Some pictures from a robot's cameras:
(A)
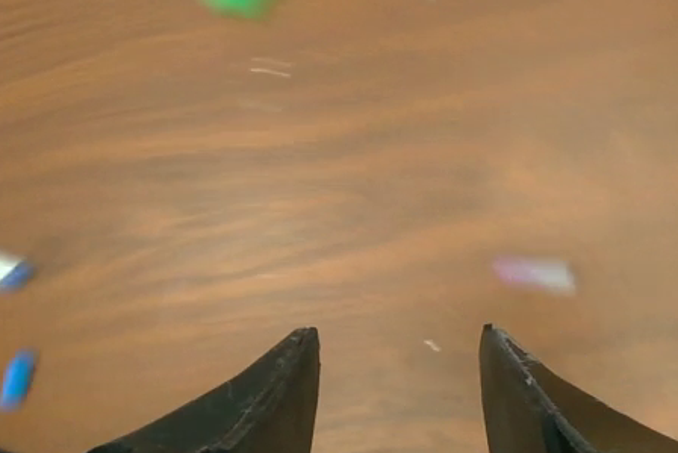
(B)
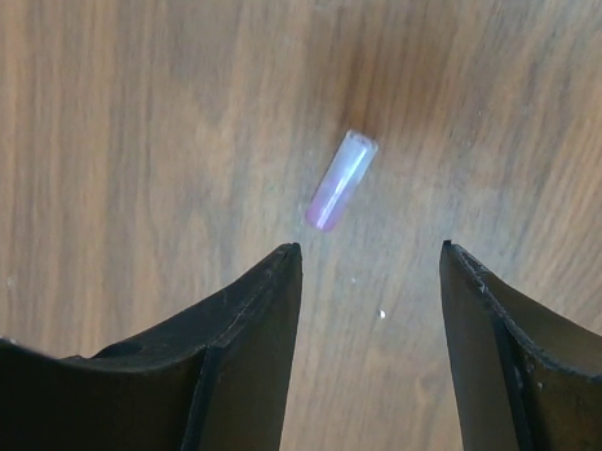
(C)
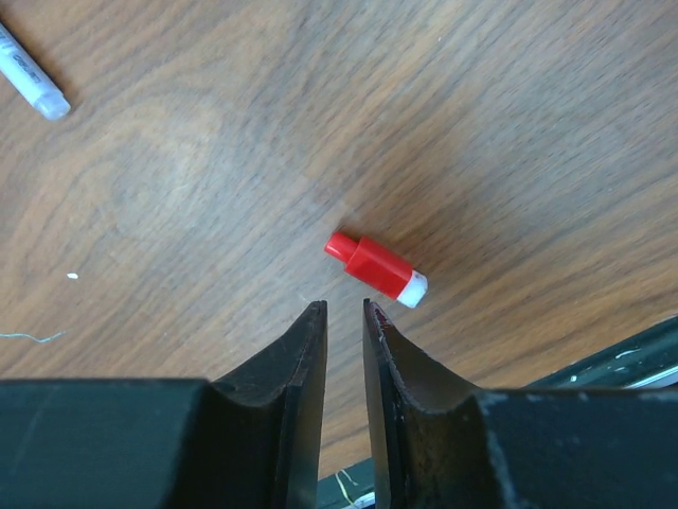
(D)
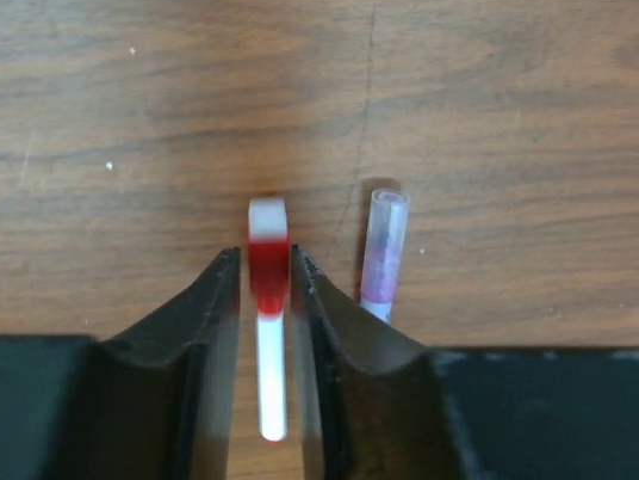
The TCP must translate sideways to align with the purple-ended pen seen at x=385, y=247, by 41 millimeters right.
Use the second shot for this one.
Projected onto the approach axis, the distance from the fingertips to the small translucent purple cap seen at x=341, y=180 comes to 45 millimeters.
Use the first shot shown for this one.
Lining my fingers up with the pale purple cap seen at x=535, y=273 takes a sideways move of 71 millimeters right.
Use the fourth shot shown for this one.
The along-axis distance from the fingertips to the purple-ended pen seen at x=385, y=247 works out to 7 millimeters.
